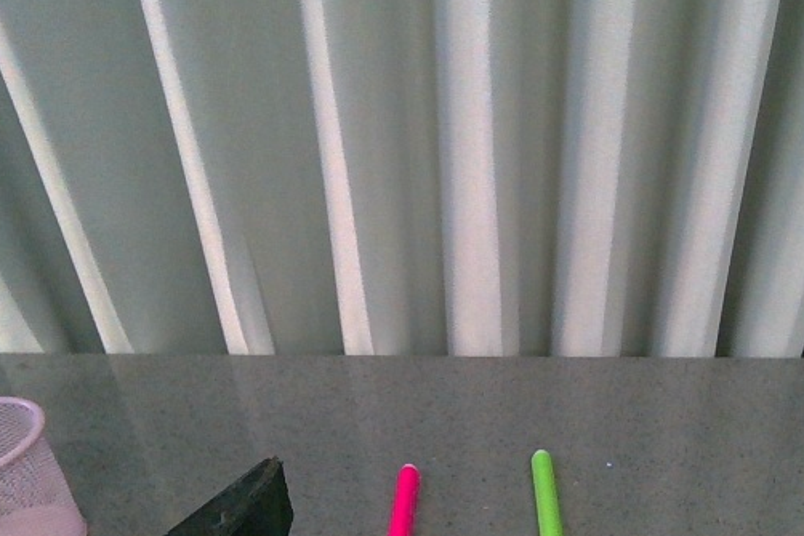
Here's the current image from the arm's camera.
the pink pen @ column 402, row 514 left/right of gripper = Left.
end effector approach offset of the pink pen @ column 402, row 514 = 252 millimetres.
